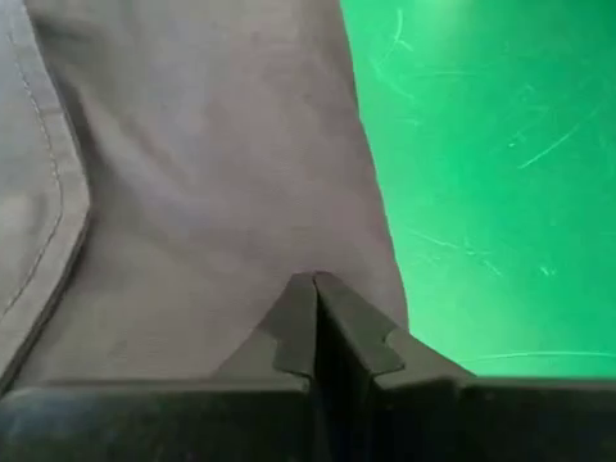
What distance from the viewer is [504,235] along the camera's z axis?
0.546ft

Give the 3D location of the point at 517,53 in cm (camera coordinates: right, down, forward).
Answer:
(9.9, -8.5, 20.6)

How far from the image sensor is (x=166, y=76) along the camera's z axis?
0.506ft

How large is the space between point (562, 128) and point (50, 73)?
212mm

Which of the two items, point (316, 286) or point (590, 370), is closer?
point (316, 286)

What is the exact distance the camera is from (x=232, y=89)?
15.2 centimetres

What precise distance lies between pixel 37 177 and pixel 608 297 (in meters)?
0.209

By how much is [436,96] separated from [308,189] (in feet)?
0.305

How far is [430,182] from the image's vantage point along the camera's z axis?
174 millimetres

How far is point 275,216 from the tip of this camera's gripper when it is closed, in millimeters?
36

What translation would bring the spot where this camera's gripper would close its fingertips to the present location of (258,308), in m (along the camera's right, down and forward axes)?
(-0.015, 0.004, 0.012)

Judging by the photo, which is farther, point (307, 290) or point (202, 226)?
point (202, 226)

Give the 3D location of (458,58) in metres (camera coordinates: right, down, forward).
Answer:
(0.071, -0.082, 0.204)

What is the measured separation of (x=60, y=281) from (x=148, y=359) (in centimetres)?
3.9

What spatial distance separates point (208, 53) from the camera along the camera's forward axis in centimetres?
15.7

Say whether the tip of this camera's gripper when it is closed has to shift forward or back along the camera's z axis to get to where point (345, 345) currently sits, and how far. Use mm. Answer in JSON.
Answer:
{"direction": "back", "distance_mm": 37}

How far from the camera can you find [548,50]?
0.208 metres

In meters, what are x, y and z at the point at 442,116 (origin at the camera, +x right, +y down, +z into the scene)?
(0.058, -0.051, 0.189)

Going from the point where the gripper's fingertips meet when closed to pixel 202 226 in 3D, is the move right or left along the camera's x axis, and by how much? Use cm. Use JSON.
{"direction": "left", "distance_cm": 3.5}

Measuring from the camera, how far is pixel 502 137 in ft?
0.608

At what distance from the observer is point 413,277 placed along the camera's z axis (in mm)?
157

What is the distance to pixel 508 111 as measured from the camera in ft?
0.629

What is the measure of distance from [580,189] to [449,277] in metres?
0.069

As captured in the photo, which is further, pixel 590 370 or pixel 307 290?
pixel 590 370
